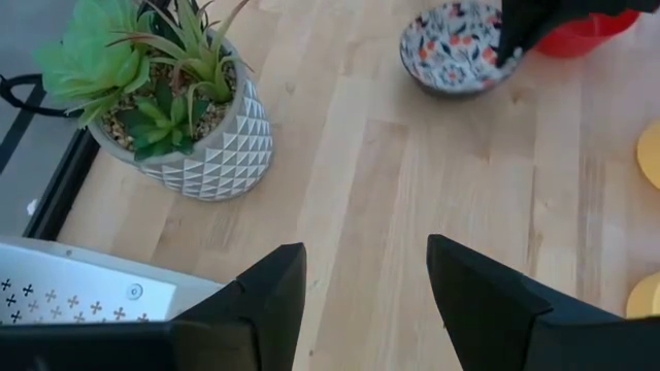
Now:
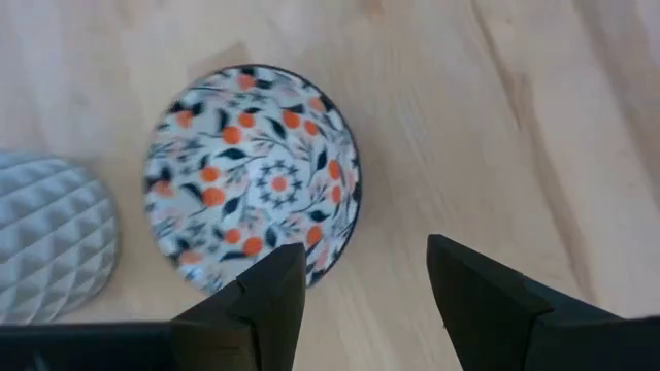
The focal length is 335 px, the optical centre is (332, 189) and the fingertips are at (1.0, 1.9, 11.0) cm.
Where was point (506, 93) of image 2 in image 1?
[529, 239]
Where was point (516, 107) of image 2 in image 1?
[530, 249]
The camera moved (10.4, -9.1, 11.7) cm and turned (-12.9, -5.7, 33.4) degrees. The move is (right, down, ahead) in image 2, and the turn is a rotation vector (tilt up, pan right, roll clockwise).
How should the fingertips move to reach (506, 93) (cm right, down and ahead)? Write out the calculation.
In image 1: (529, 239)
Lens distortion: small
Corrected for the turn = (529, 239) rotated by (12.9, 5.7, -33.4) degrees = (554, 29)
Disparity in y = 29 − 93 = -64 px
Pixels from centre = 29 − 189 = -160 px
Depth = (focal length × move down − pixels from centre × move ahead) ÷ disparity = (335 × (-9.1) − (-160) × 11.7) ÷ (-64) = (-3048.5 − (-1872)) ÷ (-64) = -1176.5 ÷ (-64) = 18.4 cm
Right of the camera = (x − centre x) × depth ÷ focal length = (506 − 332) × 18.4 ÷ 335 = 9.6 cm
Down from the camera = (y − centre y) × depth ÷ focal length = (93 − 189) × 18.4 ÷ 335 = -5.3 cm
From the fingertips = (right, down, depth) − fingertips = (9.6, -5.3, 18.4) − (1.0, 1.9, 11.0) = (8.6, -7.2, 7.4) cm
Would closing now pinch that exact spot? no
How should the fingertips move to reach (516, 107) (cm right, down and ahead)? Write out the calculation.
In image 1: (530, 249)
Lens distortion: small
Corrected for the turn = (530, 249) rotated by (12.9, 5.7, -33.4) degrees = (560, 39)
Disparity in y = 39 − 107 = -68 px
Pixels from centre = 39 − 189 = -150 px
Depth = (focal length × move down − pixels from centre × move ahead) ÷ disparity = (335 × (-9.1) − (-150) × 11.7) ÷ (-68) = (-3048.5 − (-1755)) ÷ (-68) = -1293.5 ÷ (-68) = 19.0 cm
Right of the camera = (x − centre x) × depth ÷ focal length = (516 − 332) × 19.0 ÷ 335 = 10.4 cm
Down from the camera = (y − centre y) × depth ÷ focal length = (107 − 189) × 19.0 ÷ 335 = -4.7 cm
From the fingertips = (right, down, depth) − fingertips = (10.4, -4.7, 19.0) − (1.0, 1.9, 11.0) = (9.4, -6.6, 8.0) cm
Would closing now pinch that exact spot? no
